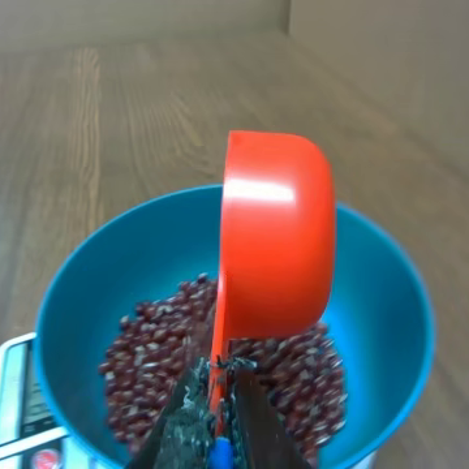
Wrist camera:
**Question:** How wide is the scoop at (278,193) from the gripper's point of view in centimetres?
**Answer:** 2.9cm.

**Question:** Given the scoop at (278,193) and the scale at (26,442), return the one farther from the camera.
**Answer:** The scale.

**Question:** Determine the distance from the scale at (26,442) to the blue bowl at (153,248). Measure in centimetres.
**Answer:** 12.3cm.

**Question:** From the image, estimate how long the scoop at (278,193) really is. Measure in centimetres.
**Answer:** 5.5cm.

